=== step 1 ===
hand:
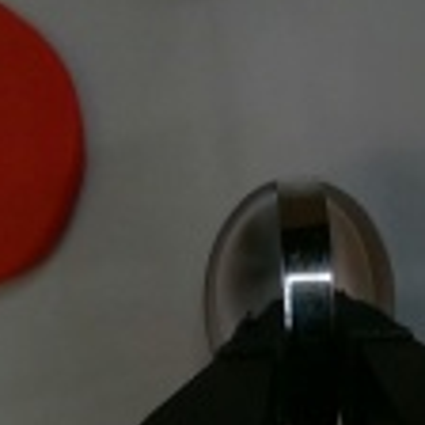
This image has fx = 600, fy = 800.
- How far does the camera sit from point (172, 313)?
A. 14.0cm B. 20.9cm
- B.
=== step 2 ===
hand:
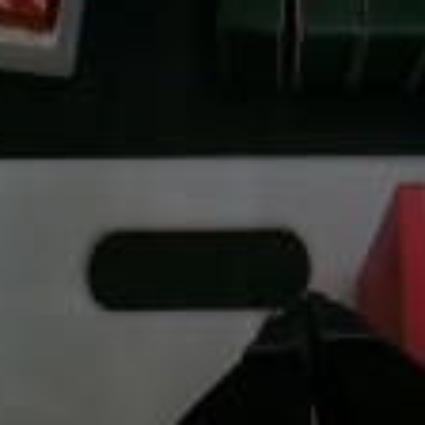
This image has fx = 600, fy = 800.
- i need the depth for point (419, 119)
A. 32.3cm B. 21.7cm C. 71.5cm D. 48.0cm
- B.
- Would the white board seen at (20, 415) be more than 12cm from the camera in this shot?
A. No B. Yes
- B.
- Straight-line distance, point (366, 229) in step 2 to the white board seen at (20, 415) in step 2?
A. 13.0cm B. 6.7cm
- A.
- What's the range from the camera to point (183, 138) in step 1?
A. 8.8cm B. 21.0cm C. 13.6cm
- B.
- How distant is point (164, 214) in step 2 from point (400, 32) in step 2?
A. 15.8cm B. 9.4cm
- B.
